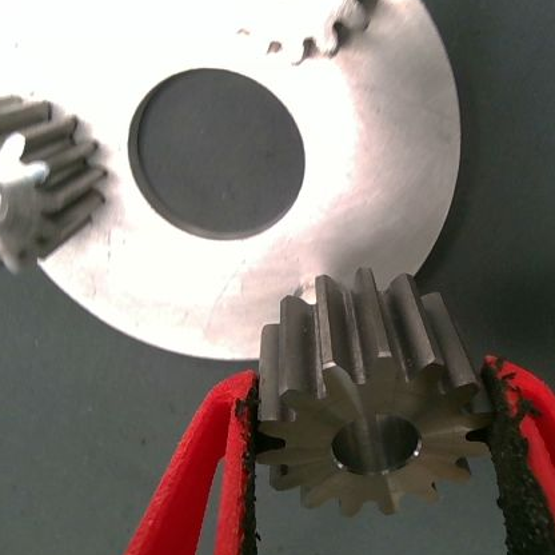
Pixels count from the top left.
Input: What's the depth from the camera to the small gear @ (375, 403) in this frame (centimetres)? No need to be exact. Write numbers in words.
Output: Eight centimetres.
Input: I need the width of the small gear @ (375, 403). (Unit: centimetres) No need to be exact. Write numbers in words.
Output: Four centimetres.
